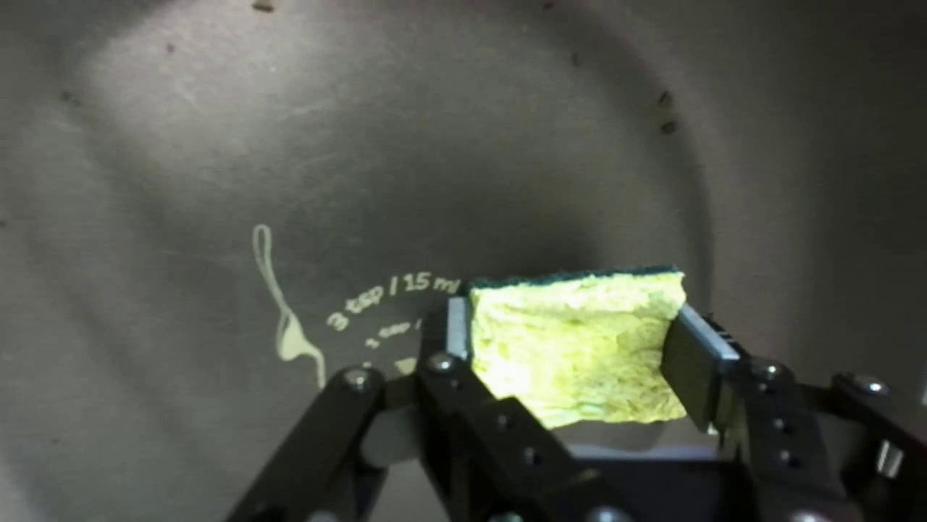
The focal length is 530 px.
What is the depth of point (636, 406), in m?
0.160
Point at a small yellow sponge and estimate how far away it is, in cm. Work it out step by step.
Position in the image: (568, 330)
Endpoints: (575, 276), (585, 420)
Span in the image = sqrt((585 - 575)^2 + (420 - 276)^2) = 144 px
Physical span ≈ 4.5 cm
Distance from the camera = focal length * physical span / span in the image = 530 * 4.5 / 144 = 16.6 cm
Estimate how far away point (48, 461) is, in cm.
15.7
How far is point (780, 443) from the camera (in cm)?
9.0
